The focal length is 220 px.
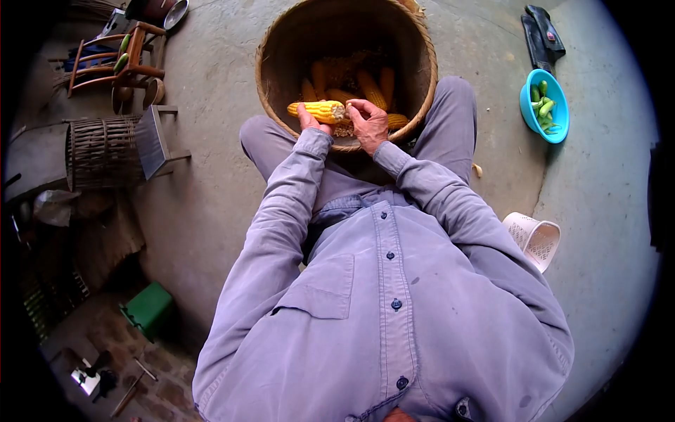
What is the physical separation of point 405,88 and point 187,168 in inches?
47.69

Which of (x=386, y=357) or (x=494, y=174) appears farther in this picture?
(x=494, y=174)

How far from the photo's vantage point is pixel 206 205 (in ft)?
3.611

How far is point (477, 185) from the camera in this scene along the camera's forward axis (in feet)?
2.794

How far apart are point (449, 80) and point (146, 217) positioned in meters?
2.043

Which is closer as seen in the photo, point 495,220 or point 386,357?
point 386,357

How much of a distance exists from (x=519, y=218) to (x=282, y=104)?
3.775 ft

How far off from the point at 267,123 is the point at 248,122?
0.048 meters

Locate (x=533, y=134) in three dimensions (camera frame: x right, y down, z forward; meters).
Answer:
(1.042, -0.337, 0.738)

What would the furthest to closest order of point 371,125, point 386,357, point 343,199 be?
point 343,199 → point 371,125 → point 386,357

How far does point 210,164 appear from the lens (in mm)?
1014

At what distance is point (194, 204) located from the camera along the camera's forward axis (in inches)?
43.85

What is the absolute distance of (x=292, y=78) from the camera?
2.315 feet

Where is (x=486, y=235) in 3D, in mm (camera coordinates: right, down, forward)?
(230, 56, 270)

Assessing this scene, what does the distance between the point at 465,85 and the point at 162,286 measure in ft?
8.651

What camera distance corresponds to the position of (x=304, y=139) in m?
0.449

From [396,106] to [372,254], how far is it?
0.737 metres

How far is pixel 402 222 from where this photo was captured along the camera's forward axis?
310 millimetres

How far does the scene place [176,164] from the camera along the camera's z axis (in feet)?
3.455

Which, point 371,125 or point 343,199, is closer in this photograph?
point 371,125

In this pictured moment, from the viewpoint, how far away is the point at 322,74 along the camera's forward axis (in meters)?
0.792

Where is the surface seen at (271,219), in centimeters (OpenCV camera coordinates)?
(-10.9, 3.6, 35.6)

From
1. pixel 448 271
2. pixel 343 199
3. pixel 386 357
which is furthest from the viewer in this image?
pixel 343 199
